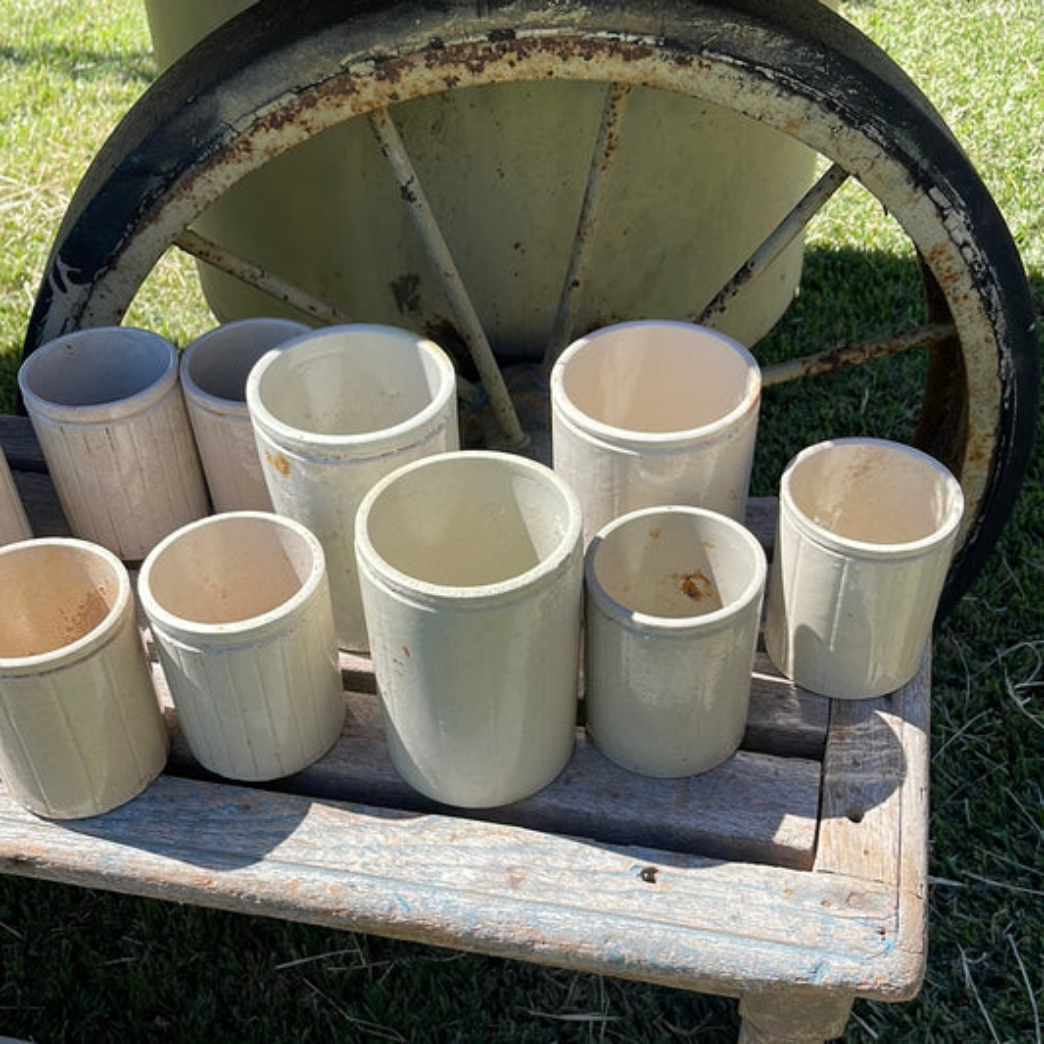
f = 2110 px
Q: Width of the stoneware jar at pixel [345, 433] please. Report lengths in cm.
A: Approximately 10.7 cm.
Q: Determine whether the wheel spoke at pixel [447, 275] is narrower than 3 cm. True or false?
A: True.
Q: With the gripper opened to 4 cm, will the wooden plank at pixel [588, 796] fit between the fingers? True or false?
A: False.
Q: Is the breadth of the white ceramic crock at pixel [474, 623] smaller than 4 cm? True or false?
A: False.
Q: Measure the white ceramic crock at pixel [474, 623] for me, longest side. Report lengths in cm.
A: Estimated 16.9 cm.
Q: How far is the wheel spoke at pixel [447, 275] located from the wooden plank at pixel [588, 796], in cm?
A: My estimate is 33.6 cm.
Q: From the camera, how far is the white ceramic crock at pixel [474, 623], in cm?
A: About 95.8 cm.
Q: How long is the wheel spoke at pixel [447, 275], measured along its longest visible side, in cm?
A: 20.9 cm, roughly.
